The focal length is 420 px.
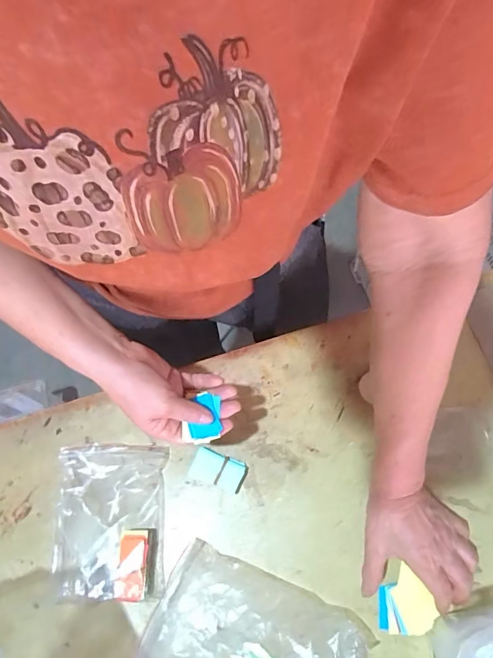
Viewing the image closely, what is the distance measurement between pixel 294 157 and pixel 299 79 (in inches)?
1.73

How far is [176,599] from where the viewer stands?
0.426 metres

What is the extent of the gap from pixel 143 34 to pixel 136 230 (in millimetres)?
122

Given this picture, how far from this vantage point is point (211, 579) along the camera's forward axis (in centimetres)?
43.6

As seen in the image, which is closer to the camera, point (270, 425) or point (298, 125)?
point (298, 125)

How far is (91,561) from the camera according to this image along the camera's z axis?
44.6cm

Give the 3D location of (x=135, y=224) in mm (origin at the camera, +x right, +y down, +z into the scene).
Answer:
(-71, -66, 292)

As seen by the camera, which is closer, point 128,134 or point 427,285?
point 128,134

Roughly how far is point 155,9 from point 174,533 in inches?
18.10

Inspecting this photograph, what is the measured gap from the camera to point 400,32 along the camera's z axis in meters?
0.201

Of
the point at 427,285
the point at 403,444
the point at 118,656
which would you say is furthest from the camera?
the point at 118,656

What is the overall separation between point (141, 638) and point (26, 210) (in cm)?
41.9

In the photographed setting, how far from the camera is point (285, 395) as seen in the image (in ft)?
1.706

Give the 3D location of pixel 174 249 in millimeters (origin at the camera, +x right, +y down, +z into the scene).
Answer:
(-51, -55, 319)

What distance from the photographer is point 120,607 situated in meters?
0.434

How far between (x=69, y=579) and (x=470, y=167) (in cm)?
51.5

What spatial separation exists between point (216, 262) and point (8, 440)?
1.277 ft

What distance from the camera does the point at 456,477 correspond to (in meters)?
0.458

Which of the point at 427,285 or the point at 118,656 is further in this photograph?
the point at 118,656

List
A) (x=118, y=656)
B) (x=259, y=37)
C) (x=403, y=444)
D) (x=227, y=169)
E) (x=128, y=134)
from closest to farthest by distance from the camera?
(x=259, y=37) < (x=128, y=134) < (x=227, y=169) < (x=403, y=444) < (x=118, y=656)

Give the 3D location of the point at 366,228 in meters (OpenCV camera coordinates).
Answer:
(0.092, -0.074, 0.321)

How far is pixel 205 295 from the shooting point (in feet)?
1.466

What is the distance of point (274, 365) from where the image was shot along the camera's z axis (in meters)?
0.534
